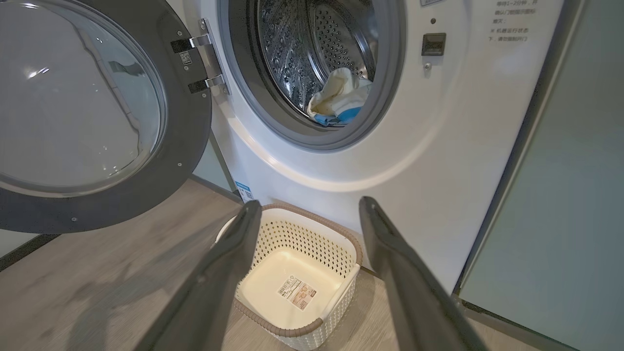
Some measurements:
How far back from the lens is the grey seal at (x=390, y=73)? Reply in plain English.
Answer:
The distance from the camera to the grey seal at (x=390, y=73) is 27.8 cm.
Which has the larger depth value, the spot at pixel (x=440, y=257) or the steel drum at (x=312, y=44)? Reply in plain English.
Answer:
Of the spot at pixel (x=440, y=257) and the steel drum at (x=312, y=44), the one with the larger depth is the steel drum at (x=312, y=44).
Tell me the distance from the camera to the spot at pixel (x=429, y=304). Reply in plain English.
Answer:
In this image, the depth of the spot at pixel (x=429, y=304) is roughly 6.2 cm.
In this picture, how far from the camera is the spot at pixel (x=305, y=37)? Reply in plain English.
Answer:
The spot at pixel (x=305, y=37) appears at a camera distance of 62.5 cm.
